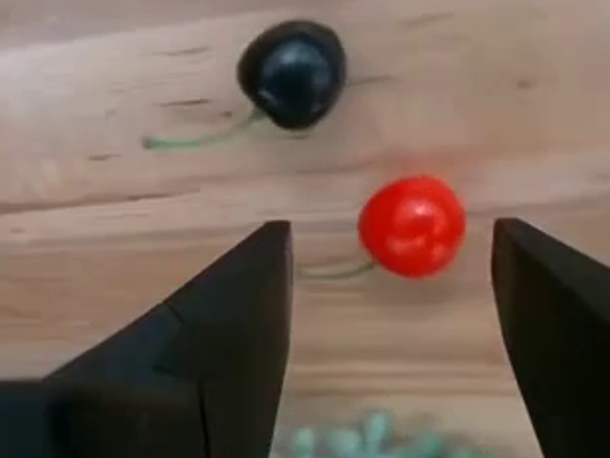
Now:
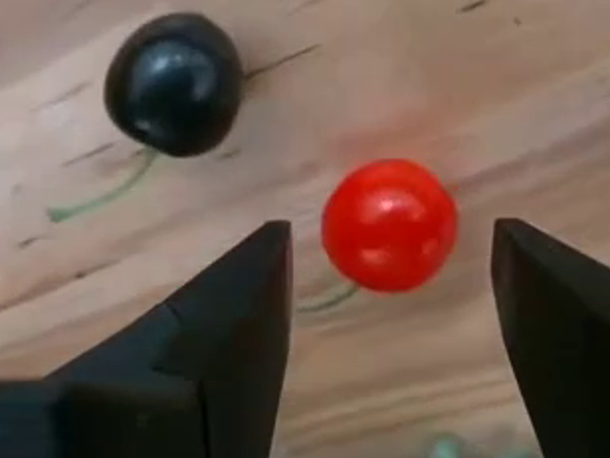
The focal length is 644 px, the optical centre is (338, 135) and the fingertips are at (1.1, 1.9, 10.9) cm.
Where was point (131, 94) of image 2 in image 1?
[265, 71]
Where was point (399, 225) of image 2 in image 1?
[424, 227]
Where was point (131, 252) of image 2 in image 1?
[188, 192]
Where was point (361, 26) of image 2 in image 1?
[436, 73]
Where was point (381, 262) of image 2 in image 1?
[402, 251]
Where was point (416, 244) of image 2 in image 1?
[431, 245]
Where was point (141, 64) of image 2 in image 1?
[279, 51]
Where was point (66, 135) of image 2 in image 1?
[170, 83]
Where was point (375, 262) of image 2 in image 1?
[397, 250]
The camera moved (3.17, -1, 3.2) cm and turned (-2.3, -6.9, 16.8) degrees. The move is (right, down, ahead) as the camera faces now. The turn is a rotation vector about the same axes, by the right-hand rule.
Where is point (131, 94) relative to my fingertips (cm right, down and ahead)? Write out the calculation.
Match in image 1: (265, 71)
Lens distortion: small
Corrected for the turn = (265, 71) rotated by (2.3, 6.9, -16.8) degrees = (323, 58)
Disparity in x = 323 - 131 = 192 px
Pixels from centre = 323 - 338 = -15 px
Depth = (focal length * move right - pixels from centre * move ahead) / disparity = (644 * 3.17 - (-15) * 3.2) / 192 = (2041.48 - (-48)) / 192 = 2089.48 / 192 = 10.9 cm
Right of the camera = (x - centre x) * depth / focal length = (131 - 338) * 10.9 / 644 = -3.5 cm
Down from the camera = (y - centre y) * depth / focal length = (94 - 135) * 10.9 / 644 = -0.7 cm
Offset = (right, down, depth) - fingertips = (-3.5, -0.7, 10.9) - (1.1, 1.9, 10.9) = (-4.6, -2.6, 0.0) cm
Between the fingers? no
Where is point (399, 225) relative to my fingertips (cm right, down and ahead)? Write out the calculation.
Match in image 1: (424, 227)
Lens distortion: small
Corrected for the turn = (424, 227) rotated by (2.3, 6.9, -16.8) degrees = (523, 162)
Disparity in x = 523 - 399 = 124 px
Pixels from centre = 523 - 338 = 185 px
Depth = (focal length * move right - pixels from centre * move ahead) / disparity = (644 * 3.17 - 185 * 3.2) / 124 = (2041.48 - 592) / 124 = 1449.48 / 124 = 11.7 cm
Right of the camera = (x - centre x) * depth / focal length = (399 - 338) * 11.7 / 644 = 1.1 cm
Down from the camera = (y - centre y) * depth / focal length = (225 - 135) * 11.7 / 644 = 1.6 cm
Offset = (right, down, depth) - fingertips = (1.1, 1.6, 11.7) - (1.1, 1.9, 10.9) = (0.0, -0.3, 0.8) cm
Between the fingers? maybe
